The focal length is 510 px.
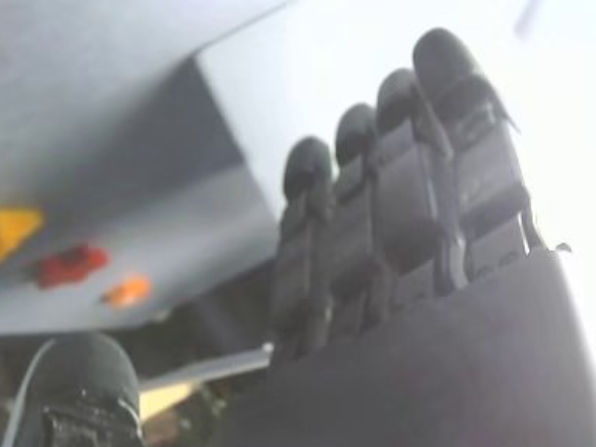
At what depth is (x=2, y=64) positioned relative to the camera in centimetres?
22.1

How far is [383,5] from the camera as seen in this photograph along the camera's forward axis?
0.263 meters

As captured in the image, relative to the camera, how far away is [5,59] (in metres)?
0.219

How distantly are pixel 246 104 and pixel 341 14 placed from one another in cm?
6.7

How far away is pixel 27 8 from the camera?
0.201 m

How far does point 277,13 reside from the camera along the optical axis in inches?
10.58

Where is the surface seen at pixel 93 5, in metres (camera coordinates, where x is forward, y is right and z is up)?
(0.214, -0.082, 0.088)

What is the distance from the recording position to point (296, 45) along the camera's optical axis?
26.4cm

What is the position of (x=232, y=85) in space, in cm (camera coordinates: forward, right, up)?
(26.4, -3.3, 7.0)

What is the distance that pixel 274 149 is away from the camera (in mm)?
254

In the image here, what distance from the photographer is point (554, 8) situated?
398 millimetres

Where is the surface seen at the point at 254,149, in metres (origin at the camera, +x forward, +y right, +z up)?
(0.256, -0.021, 0.037)

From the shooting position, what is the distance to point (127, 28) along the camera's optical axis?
235 mm
